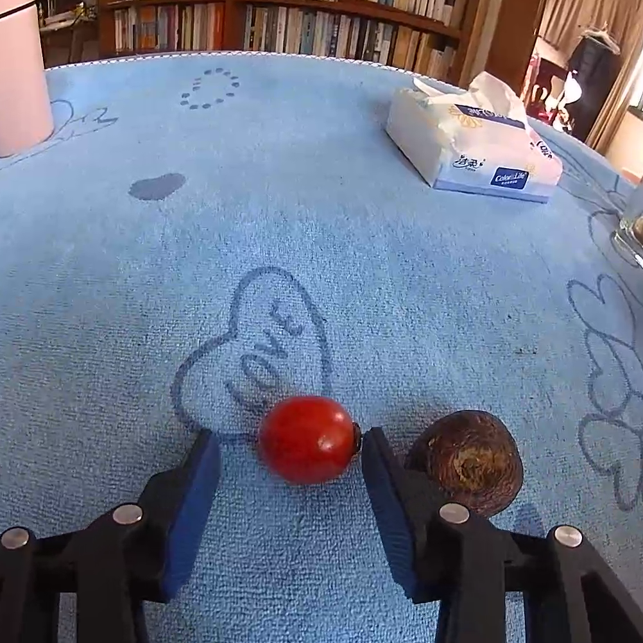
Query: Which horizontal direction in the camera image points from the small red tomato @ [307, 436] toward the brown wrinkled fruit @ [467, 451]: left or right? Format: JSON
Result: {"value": "right"}
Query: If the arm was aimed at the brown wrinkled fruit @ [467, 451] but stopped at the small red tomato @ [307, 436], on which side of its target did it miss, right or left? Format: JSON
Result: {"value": "left"}
